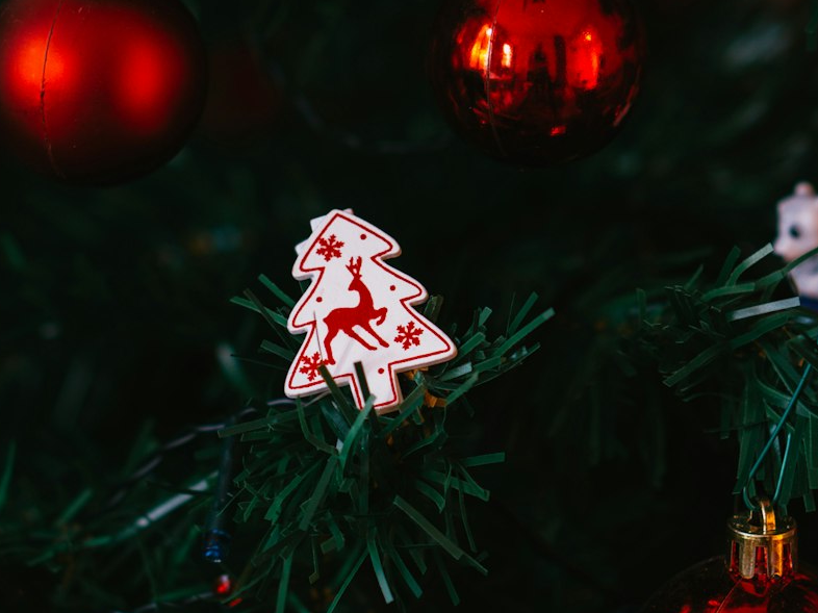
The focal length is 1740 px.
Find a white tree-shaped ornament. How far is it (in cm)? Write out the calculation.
Pixel: (358, 312)
Endpoints: (331, 211), (386, 411)
Size in pixels = sqrt((386 - 331)^2 + (411 - 211)^2) = 207 px
Real size ≈ 4.4 cm
Distance = focal length * real size / size in pixels = 1740 * 4.4 / 207 = 37.0 cm
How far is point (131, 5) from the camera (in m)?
0.39
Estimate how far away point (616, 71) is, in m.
0.39
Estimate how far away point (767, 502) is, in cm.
37.1
